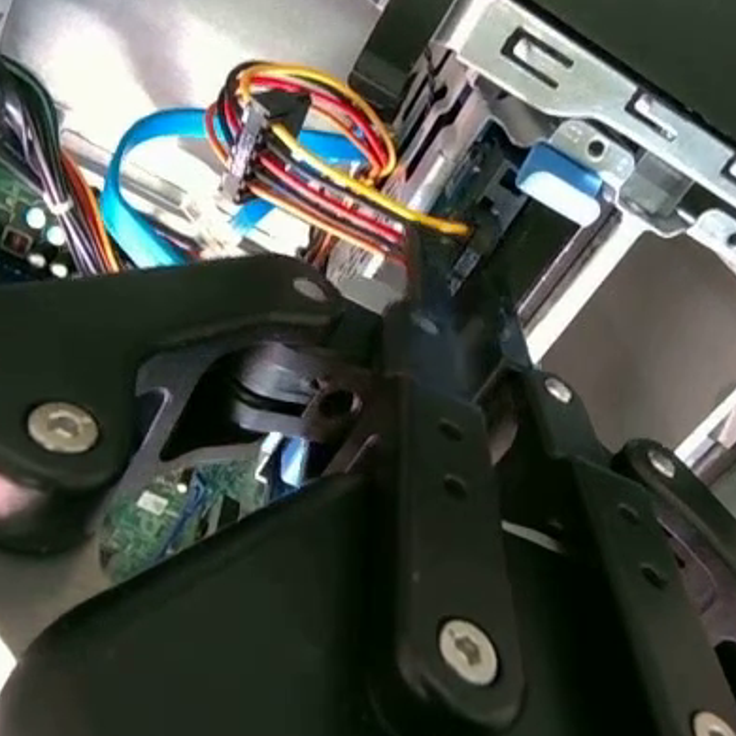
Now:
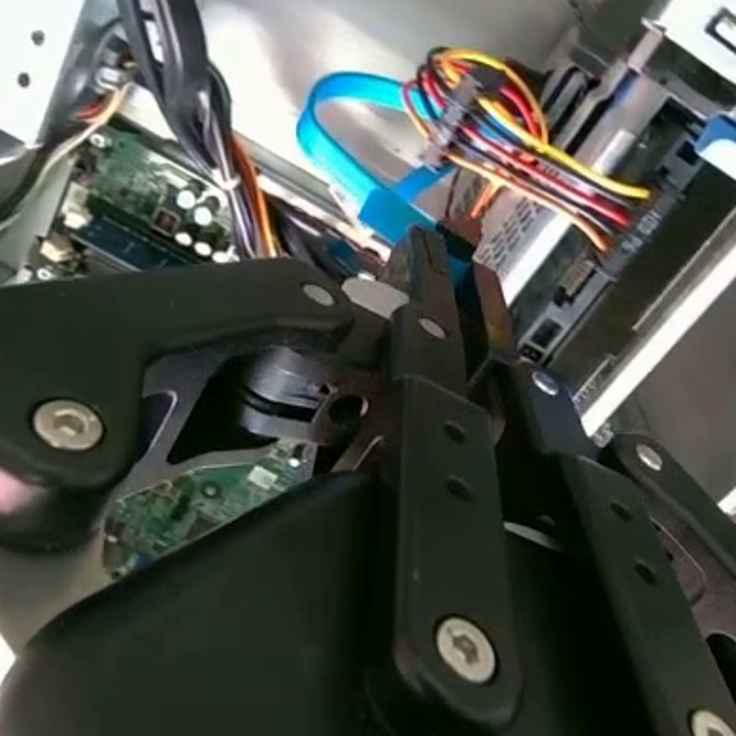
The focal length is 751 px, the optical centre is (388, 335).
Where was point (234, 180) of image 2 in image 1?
[66, 202]
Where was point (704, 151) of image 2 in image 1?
[525, 184]
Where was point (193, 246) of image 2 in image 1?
[49, 267]
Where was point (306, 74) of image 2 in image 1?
[161, 78]
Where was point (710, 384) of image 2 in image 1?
[589, 404]
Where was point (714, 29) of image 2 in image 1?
[511, 50]
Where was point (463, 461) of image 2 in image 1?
on the gripper
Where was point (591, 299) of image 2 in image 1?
hidden
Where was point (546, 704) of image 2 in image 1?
on the gripper
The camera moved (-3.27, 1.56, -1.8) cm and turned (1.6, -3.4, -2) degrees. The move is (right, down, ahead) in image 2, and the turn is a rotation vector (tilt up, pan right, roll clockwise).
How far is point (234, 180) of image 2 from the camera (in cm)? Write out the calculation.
Match in image 1: (66, 202)
Lens distortion: small
Corrected for the turn = (66, 202) rotated by (-1.6, 3.4, 2) degrees = (123, 216)
Shift in x = 123 − 234 = -111 px
Pixels from centre = 123 − 388 = -265 px
Depth = (focal length × move right − pixels from centre × move ahead) / shift = (751 × (-3.27) − (-265) × (-1.8)) / (-111) = (-2455.77 − 477) / (-111) = -2932.77 / (-111) = 26.4 cm
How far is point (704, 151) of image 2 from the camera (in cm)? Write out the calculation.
Match in image 1: (525, 184)
Lens distortion: small
Corrected for the turn = (525, 184) rotated by (-1.6, 3.4, 2) degrees = (576, 210)
Shift in x = 576 − 704 = -128 px
Pixels from centre = 576 − 388 = 188 px
Depth = (focal length × move right − pixels from centre × move ahead) / shift = (751 × (-3.27) − 188 × (-1.8)) / (-128) = (-2455.77 − (-338.4)) / (-128) = -2117.37 / (-128) = 16.5 cm
